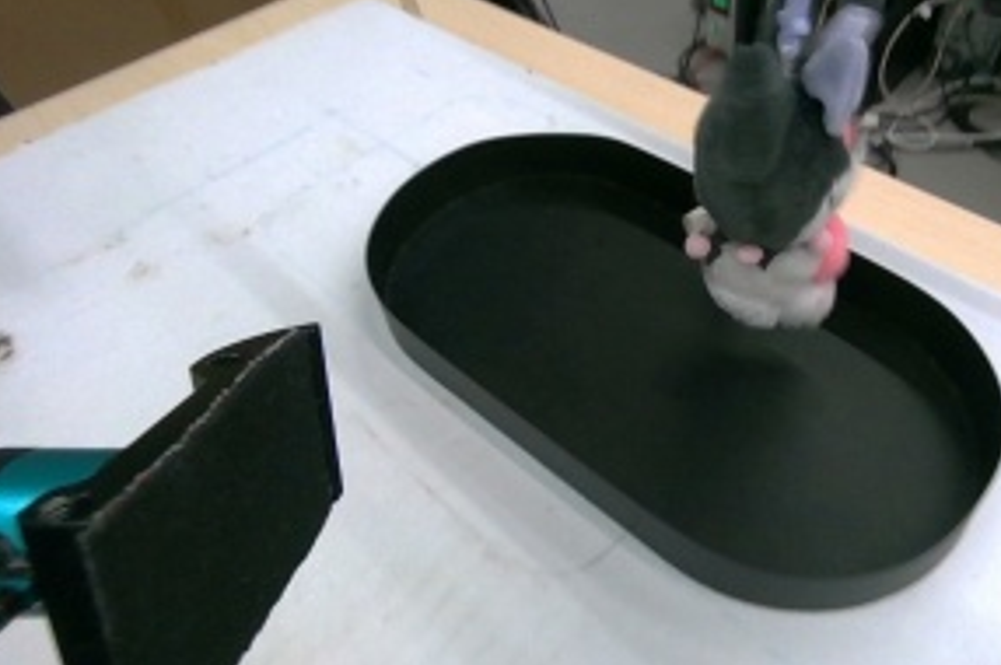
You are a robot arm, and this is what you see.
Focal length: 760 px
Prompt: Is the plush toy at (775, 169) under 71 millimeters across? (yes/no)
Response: Yes

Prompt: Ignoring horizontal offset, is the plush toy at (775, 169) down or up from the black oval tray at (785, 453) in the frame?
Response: up

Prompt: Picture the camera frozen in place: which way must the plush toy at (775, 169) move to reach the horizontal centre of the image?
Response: left

